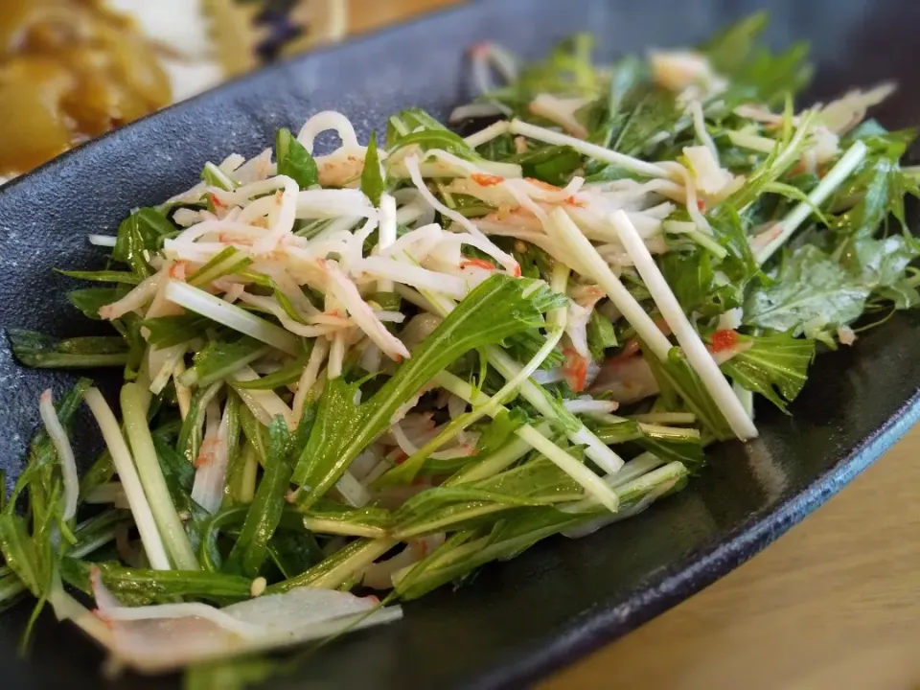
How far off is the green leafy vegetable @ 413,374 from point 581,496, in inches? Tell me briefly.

I'd say 1.3 inches.

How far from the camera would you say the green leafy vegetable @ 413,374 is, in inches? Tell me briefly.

About 7.4 inches.

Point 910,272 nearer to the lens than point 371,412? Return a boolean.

False

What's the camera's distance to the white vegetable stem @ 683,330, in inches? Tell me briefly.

I'd estimate 8.0 inches.

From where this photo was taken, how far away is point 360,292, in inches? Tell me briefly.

That's 7.7 inches.

